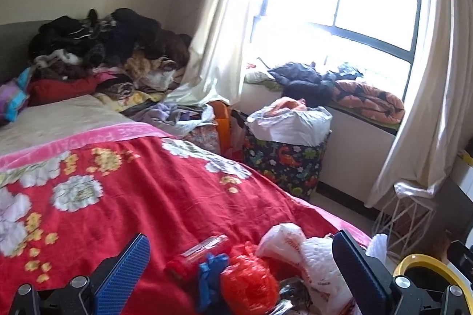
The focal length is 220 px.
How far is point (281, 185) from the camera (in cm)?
132.7
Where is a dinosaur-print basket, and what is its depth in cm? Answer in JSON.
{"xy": [293, 167], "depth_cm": 124.7}
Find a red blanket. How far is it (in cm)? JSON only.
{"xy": [180, 190], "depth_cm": 41.4}
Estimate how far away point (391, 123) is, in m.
1.221
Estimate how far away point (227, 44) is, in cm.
157.6
